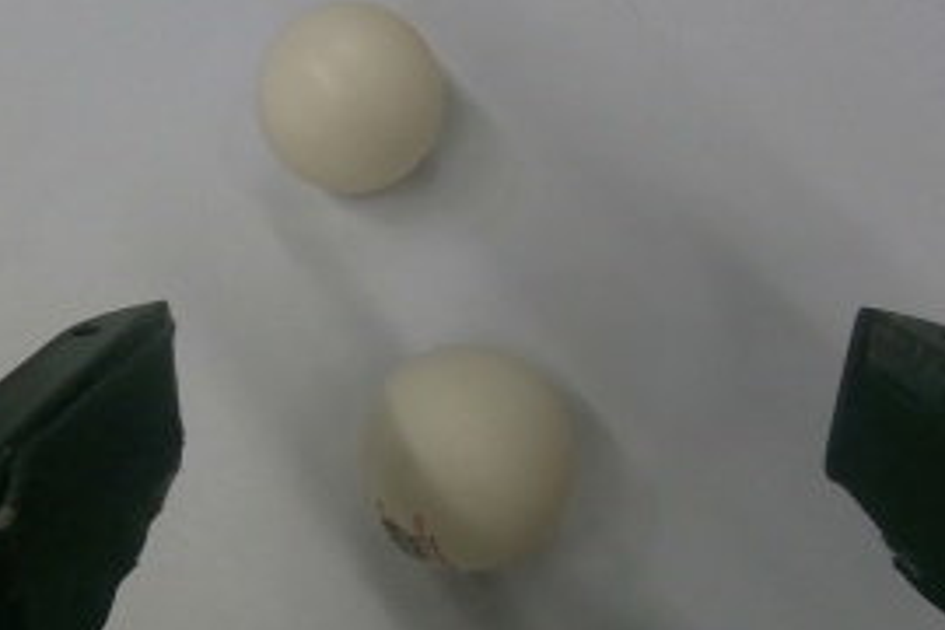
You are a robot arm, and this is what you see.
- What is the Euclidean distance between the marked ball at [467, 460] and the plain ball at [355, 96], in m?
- 0.072 m
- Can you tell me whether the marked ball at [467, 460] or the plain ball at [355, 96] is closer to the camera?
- the marked ball
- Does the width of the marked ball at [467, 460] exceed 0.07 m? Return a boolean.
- false
